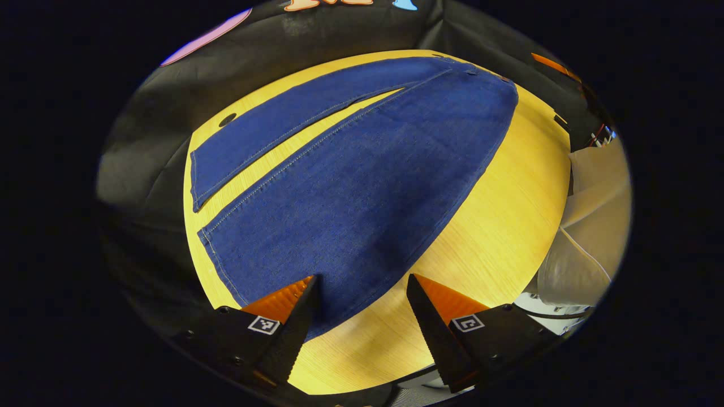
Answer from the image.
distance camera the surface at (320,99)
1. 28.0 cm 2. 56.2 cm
1.

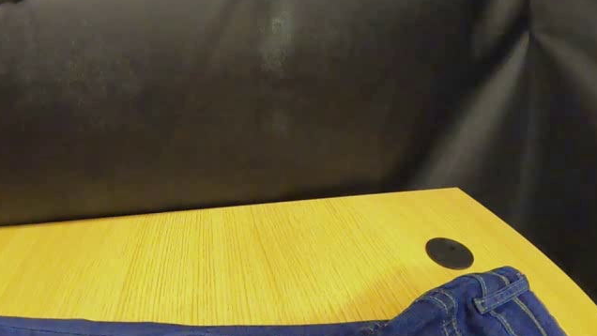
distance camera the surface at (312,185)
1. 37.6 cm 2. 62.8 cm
1.

